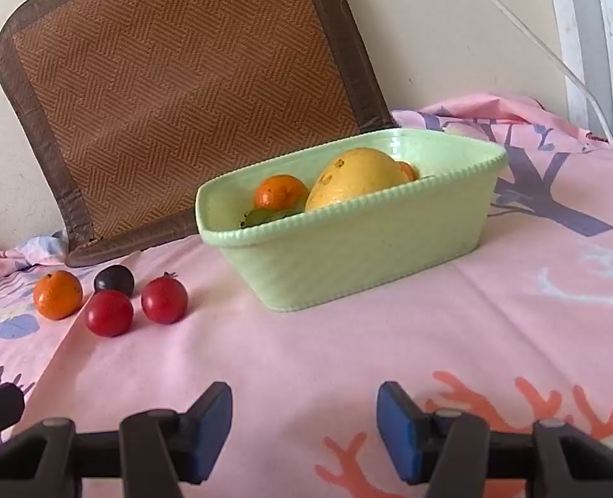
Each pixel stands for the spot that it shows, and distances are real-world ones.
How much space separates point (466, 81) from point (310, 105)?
0.191m

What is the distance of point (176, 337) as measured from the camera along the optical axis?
0.828ft

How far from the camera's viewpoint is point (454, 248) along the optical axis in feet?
0.838

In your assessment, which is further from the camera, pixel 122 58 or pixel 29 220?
pixel 29 220

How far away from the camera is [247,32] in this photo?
0.460m

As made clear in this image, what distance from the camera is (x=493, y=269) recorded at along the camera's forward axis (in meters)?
0.238

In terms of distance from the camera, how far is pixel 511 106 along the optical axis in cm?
47.4

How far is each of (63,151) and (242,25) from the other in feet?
0.821

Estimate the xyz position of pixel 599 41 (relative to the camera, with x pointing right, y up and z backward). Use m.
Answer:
(0.345, 0.252, -0.447)

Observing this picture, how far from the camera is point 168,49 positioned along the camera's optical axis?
1.523ft

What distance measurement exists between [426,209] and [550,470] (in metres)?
0.175

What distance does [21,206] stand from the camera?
529 millimetres

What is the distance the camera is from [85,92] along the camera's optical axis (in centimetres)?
47.5

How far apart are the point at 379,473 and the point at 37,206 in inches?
21.58

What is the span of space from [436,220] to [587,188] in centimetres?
15.6

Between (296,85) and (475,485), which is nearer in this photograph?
(475,485)

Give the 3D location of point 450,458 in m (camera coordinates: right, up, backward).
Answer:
(0.026, -0.037, -0.075)

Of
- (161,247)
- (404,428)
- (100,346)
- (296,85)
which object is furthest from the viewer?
(296,85)

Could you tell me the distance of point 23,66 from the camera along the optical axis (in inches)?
17.76

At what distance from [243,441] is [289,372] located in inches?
1.66

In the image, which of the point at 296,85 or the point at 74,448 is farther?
the point at 296,85

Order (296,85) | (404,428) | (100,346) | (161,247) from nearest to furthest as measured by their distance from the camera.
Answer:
(404,428) < (100,346) < (161,247) < (296,85)

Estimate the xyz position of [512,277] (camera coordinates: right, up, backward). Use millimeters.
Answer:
(104, -13, -225)
